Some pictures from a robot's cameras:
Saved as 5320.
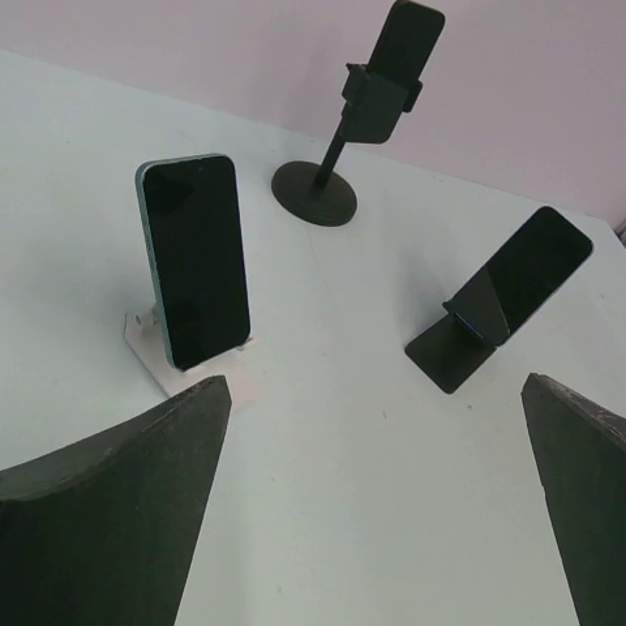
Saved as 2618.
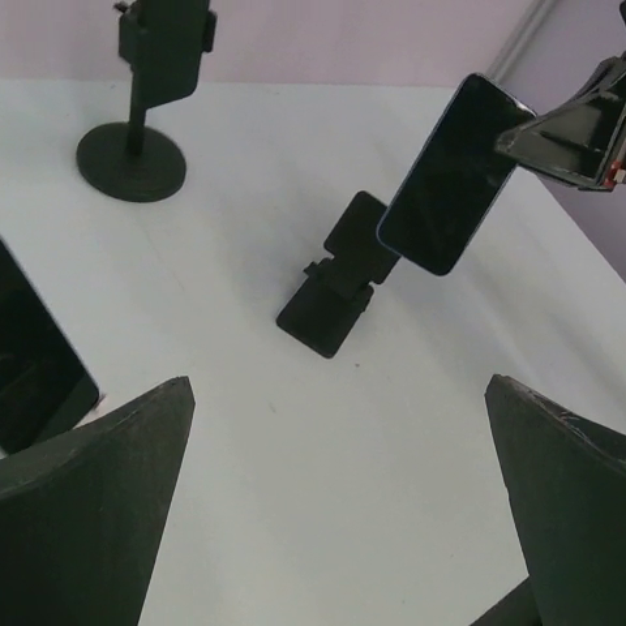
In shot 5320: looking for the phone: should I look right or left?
left
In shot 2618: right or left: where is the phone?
right
